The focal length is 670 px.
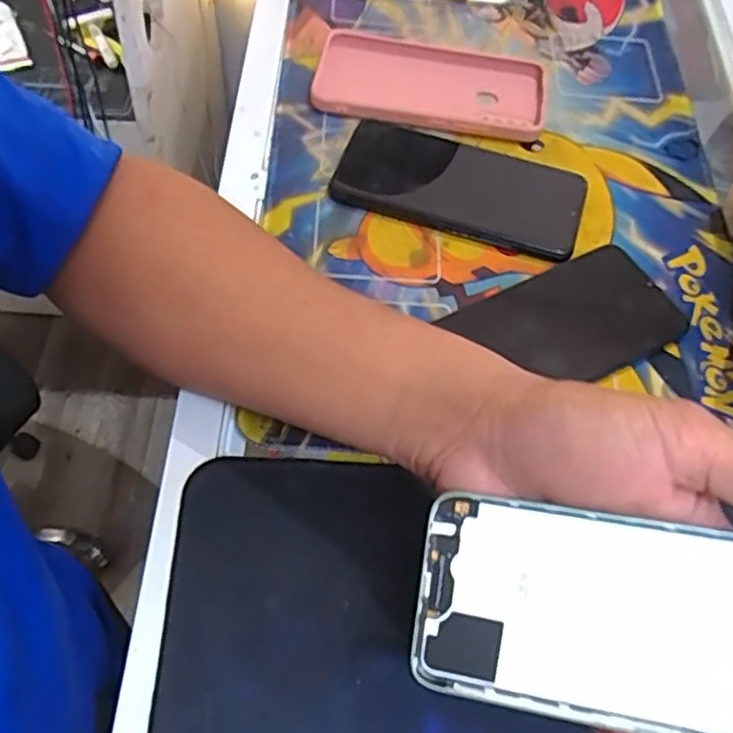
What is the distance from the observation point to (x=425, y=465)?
27.1 cm

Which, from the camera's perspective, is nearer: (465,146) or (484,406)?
(484,406)

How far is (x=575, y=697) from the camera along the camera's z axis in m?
0.234

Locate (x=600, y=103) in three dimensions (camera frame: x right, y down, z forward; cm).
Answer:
(16.7, -18.6, 51.3)

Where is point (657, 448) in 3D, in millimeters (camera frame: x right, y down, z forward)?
(94, 28, 218)

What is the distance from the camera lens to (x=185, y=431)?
13.62 inches

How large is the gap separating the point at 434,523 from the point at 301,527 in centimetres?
9.5

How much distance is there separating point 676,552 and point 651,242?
0.872 feet

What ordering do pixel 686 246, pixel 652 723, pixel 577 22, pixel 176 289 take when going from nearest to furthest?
pixel 652 723 → pixel 176 289 → pixel 686 246 → pixel 577 22

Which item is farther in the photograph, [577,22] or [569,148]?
[577,22]

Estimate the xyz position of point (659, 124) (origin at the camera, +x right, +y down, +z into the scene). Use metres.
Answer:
(0.206, -0.168, 0.502)

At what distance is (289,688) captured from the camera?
279mm

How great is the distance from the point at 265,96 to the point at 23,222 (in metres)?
0.258

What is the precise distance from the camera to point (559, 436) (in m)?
0.230

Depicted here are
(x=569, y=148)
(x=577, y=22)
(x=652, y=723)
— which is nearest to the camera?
(x=652, y=723)

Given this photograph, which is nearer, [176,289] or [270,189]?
[176,289]

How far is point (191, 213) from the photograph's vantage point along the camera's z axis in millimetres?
324

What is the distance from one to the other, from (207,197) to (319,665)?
23.0 cm

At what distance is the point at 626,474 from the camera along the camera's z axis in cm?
22.3

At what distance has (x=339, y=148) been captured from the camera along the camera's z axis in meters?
0.468

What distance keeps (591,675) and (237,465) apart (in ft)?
0.620

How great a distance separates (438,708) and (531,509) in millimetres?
108

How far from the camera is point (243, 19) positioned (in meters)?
1.200
